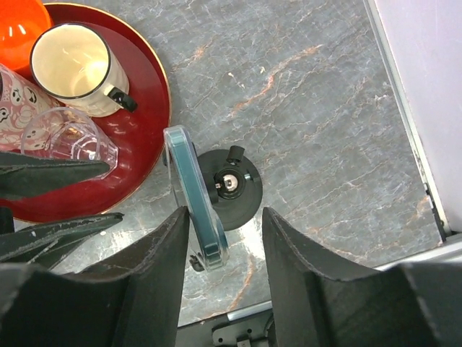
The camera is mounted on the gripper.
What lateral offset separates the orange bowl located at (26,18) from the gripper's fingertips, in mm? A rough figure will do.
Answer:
261 mm left
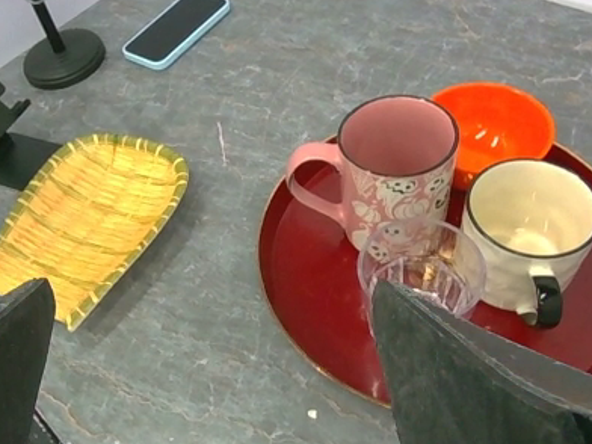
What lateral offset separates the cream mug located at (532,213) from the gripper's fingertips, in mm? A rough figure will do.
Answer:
248 mm right
